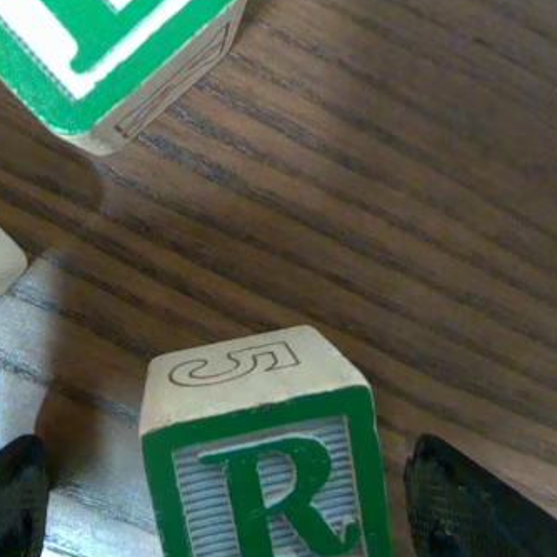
Query: Is the pale wooden cube at <97, 42> to the gripper's left or to its right?
Result: left
Query: What's the vertical misalignment between the gripper heading and the pale wooden cube at <97, 42>, seen in the wrist cam (cm)?
Result: 6.9 up
